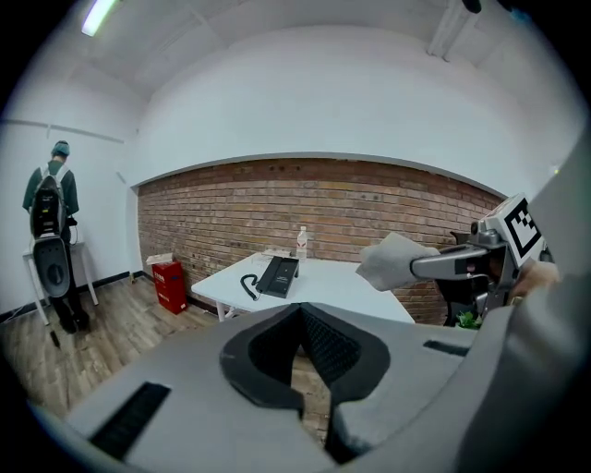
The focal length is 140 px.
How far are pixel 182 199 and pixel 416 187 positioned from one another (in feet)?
6.69

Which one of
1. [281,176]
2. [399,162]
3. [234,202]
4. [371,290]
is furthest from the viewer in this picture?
[234,202]

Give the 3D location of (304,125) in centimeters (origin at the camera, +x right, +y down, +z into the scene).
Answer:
(4.7, -68.7, 73.3)

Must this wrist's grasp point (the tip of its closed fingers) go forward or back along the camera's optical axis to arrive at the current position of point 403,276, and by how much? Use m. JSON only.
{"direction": "forward", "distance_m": 0.067}

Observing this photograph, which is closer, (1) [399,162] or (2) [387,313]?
(2) [387,313]

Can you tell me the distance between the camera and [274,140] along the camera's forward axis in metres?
0.78

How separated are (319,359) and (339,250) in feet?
2.92

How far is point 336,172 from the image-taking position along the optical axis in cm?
86.5

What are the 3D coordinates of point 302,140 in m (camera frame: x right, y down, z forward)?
(0.035, -0.575, 0.750)

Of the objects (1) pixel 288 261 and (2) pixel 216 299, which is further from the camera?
(1) pixel 288 261

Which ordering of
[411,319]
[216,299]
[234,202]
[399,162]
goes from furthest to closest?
[234,202] > [399,162] > [216,299] > [411,319]

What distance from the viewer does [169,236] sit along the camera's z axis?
127.8cm

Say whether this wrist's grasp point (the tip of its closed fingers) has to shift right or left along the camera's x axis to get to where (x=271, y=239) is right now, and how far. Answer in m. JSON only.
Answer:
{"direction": "left", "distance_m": 0.190}

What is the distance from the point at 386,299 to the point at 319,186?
0.76 meters

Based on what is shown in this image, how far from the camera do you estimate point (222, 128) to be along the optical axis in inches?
33.27

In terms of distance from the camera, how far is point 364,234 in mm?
876

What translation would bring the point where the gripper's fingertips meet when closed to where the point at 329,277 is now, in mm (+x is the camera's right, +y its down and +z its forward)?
(155, 159, 565)

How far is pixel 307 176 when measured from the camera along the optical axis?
0.91 meters

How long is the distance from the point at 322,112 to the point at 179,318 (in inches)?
85.04

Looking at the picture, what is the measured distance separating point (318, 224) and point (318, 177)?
32.1cm

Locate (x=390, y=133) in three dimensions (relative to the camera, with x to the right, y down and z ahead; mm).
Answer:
(561, -615, 633)

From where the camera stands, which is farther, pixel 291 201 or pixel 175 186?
pixel 175 186

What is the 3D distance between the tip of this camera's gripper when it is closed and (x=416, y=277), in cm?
17.4

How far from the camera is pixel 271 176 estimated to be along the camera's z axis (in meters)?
0.96

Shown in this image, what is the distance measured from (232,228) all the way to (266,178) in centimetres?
48.2

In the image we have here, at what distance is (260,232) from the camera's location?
1.02 metres

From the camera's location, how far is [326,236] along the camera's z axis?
93.0cm
